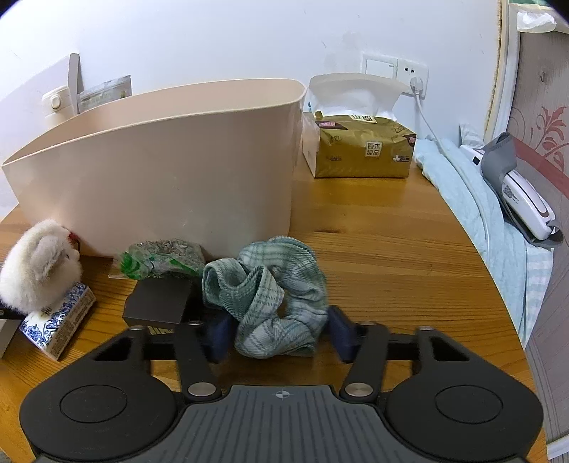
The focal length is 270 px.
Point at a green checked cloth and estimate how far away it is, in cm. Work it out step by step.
Location: (277, 269)
Edges: (205, 302), (326, 293)
Span in pixels = √((326 - 205)² + (302 - 293)²) = 121 px
Physical span ≈ 6.1 cm
Distance = focal length × physical span / span in pixels = 270 × 6.1 / 121 = 13.6 cm
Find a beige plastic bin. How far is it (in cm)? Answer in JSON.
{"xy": [196, 163], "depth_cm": 13.7}
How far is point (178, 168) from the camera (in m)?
0.138
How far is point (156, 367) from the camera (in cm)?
14.1
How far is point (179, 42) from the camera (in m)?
0.469
